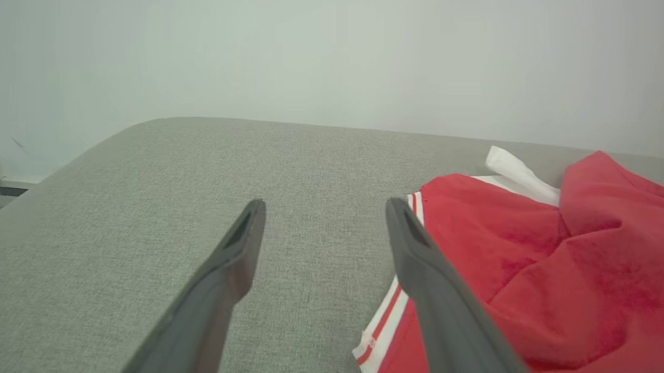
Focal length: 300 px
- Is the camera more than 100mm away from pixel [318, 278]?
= Yes.
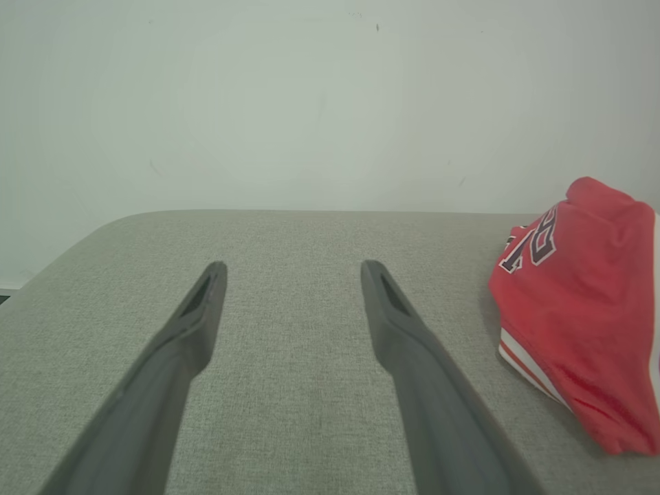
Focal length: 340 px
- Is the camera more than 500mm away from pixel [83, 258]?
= No.
